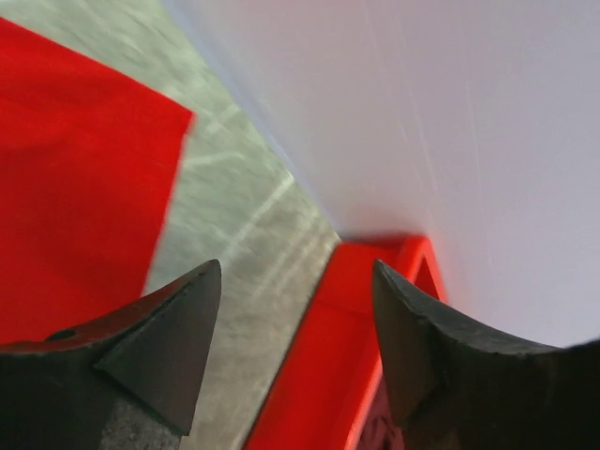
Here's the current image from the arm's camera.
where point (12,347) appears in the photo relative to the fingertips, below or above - below
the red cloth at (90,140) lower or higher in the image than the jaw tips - higher
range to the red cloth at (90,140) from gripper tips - 10 cm
